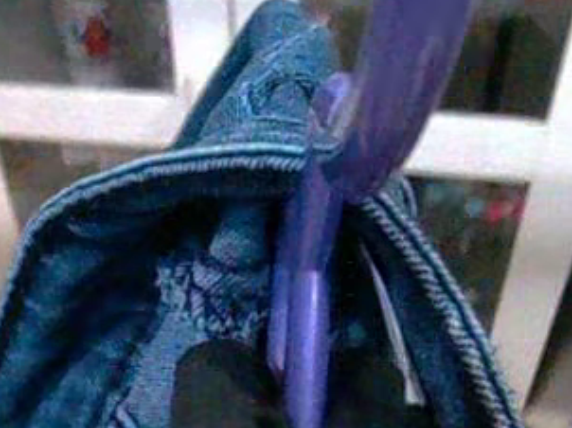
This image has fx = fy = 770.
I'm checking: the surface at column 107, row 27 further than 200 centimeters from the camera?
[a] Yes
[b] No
b
